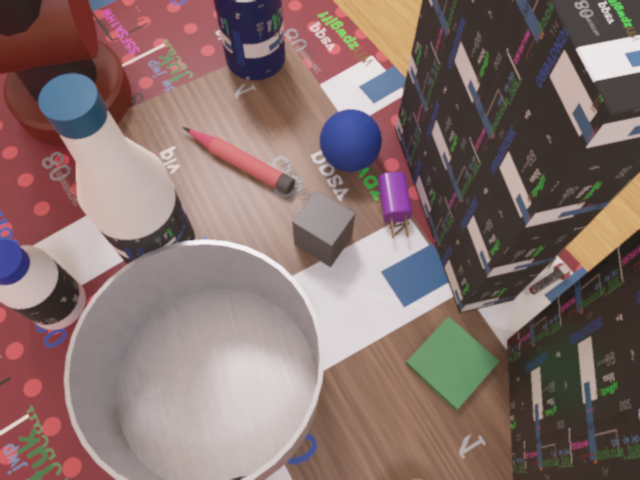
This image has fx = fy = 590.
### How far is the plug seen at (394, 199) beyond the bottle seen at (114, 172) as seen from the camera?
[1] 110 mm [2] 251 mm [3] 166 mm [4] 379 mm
[3]

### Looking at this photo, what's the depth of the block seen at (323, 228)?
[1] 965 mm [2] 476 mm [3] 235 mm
[2]

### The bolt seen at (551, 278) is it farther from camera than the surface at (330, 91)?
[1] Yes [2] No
[2]

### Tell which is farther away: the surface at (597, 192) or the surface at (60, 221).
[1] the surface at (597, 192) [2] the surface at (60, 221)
[2]

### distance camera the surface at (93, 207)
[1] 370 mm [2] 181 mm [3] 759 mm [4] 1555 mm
[1]

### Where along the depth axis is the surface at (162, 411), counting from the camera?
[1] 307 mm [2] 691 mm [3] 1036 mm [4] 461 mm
[4]

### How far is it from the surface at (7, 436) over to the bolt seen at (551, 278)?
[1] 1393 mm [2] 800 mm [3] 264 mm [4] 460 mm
[4]

